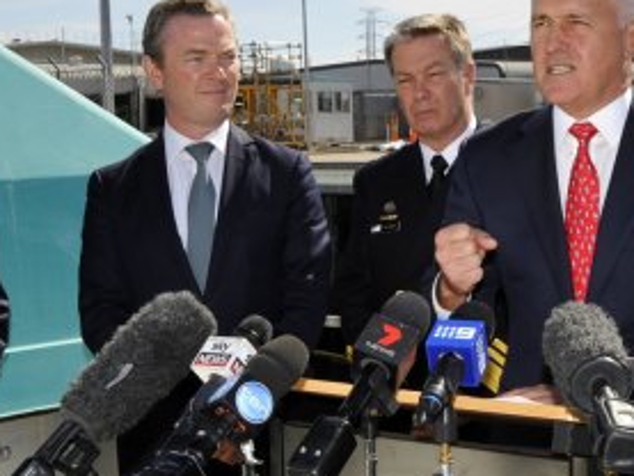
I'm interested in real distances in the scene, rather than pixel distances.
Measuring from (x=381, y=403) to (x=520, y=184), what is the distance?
102 centimetres

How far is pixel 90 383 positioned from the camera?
93.0 inches

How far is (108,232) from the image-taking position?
11.9 feet

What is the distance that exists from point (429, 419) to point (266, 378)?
0.30 meters

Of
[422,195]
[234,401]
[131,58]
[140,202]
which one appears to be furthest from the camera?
[131,58]

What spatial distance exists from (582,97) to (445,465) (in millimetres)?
1159

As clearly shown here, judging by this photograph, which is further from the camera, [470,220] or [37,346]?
[37,346]

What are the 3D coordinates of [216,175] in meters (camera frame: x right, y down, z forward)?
(-0.28, -0.18, 3.64)

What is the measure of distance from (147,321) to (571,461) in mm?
830

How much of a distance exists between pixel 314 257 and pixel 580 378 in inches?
65.5

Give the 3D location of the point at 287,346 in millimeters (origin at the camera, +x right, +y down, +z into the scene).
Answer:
(-53, 196, 2331)

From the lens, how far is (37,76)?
471 centimetres

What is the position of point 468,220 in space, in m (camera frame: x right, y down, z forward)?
(0.37, -0.04, 3.12)

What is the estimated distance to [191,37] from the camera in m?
3.64

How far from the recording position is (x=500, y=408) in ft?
7.62

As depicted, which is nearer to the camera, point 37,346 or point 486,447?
point 486,447

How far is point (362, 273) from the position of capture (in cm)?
441

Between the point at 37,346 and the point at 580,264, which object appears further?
the point at 37,346

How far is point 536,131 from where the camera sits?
308cm

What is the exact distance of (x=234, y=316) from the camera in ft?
11.6

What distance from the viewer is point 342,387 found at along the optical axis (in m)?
2.59

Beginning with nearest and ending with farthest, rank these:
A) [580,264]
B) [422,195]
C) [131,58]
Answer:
[580,264] < [422,195] < [131,58]

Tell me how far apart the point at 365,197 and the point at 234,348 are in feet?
6.75
